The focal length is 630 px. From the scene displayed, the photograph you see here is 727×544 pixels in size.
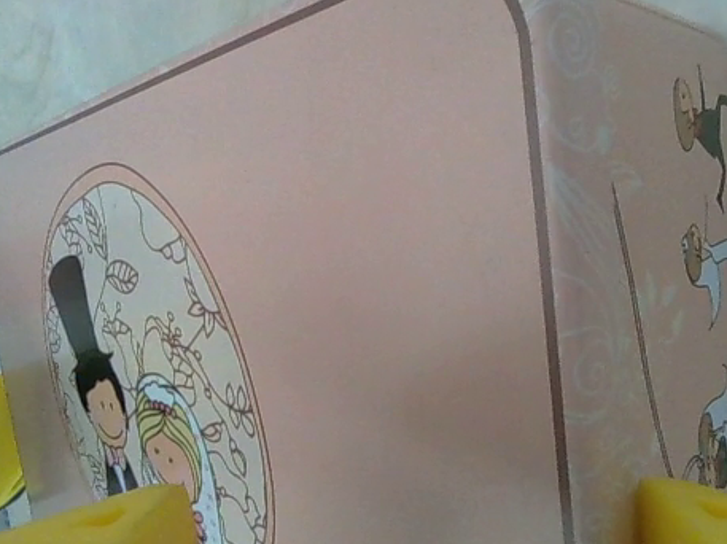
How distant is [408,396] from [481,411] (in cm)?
1.3

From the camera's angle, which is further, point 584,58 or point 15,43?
point 15,43

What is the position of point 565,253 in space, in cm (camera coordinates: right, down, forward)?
(2.4, -0.2, 7.2)

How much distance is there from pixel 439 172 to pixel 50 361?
163mm

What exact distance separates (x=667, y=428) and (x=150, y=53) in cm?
28.0

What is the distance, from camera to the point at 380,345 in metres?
0.09

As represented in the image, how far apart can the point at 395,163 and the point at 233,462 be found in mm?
75

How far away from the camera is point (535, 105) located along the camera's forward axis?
0.07 metres

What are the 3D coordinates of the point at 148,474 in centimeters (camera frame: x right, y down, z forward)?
(-5.4, 5.1, 16.0)

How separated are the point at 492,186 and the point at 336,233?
0.095ft

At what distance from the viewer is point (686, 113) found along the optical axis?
0.10m

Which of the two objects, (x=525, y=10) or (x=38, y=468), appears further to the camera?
(x=38, y=468)

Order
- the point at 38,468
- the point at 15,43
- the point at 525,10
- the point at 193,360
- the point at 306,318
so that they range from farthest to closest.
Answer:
the point at 15,43
the point at 38,468
the point at 193,360
the point at 306,318
the point at 525,10

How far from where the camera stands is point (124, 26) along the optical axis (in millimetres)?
309

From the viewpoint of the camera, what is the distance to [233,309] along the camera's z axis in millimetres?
120

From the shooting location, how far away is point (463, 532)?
0.09m

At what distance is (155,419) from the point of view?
152 millimetres

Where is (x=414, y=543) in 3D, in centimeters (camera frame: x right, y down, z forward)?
(0.8, 4.2, 9.5)

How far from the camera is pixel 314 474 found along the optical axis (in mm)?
110

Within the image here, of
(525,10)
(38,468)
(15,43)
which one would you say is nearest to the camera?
(525,10)

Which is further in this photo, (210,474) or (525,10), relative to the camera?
(210,474)

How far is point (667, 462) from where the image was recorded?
0.09 metres

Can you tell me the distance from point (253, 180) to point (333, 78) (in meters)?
0.03
